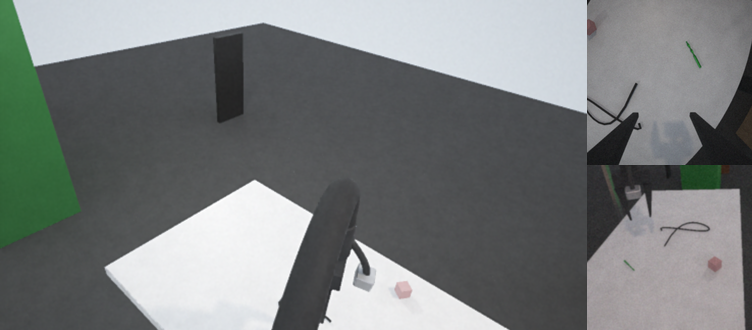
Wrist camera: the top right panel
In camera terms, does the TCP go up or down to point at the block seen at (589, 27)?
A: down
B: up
B
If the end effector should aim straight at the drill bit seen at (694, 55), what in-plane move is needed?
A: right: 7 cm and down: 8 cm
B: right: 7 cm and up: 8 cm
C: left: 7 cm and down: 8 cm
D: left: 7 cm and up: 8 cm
B
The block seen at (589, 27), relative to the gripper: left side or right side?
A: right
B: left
B
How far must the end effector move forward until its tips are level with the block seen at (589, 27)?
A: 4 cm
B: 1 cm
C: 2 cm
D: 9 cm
D
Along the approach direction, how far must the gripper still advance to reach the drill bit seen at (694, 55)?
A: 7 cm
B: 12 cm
B
